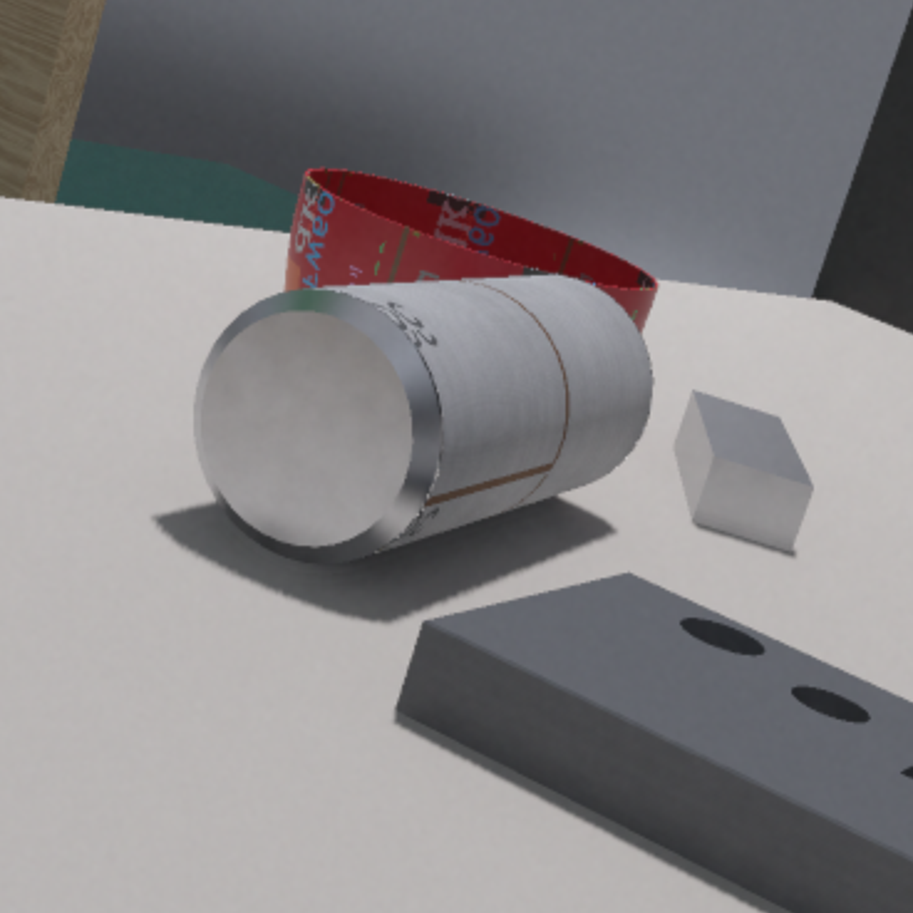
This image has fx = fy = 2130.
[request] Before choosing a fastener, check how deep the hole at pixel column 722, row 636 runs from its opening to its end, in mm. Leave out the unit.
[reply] 4
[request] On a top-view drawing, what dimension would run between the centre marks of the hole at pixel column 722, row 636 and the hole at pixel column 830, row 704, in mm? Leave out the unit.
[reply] 29
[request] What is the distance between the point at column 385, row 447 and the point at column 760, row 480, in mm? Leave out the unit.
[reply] 170
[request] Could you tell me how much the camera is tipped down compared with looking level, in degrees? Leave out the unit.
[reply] 13
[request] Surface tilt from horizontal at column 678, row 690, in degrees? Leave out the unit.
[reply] 0
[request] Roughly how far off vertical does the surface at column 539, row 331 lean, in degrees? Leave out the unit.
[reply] 56
